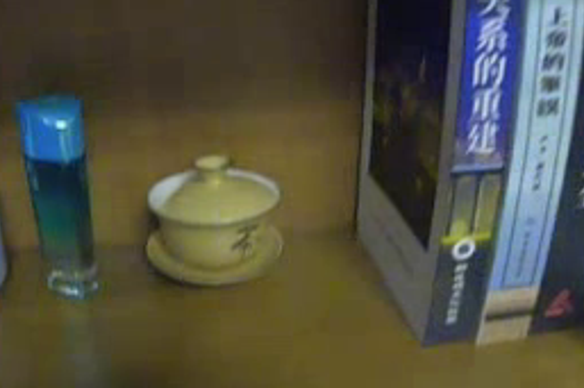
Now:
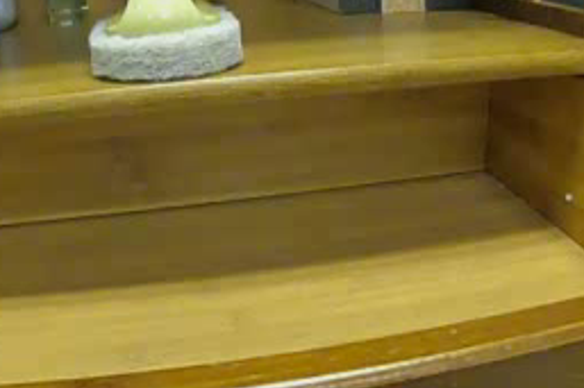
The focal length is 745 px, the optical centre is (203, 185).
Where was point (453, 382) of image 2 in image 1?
out of view
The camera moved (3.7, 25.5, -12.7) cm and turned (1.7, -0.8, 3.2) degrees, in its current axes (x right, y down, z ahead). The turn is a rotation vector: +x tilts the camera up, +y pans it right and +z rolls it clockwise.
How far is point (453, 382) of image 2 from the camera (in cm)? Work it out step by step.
In image 1: out of view, so can't triangulate
Depth ≈ 13.2 cm
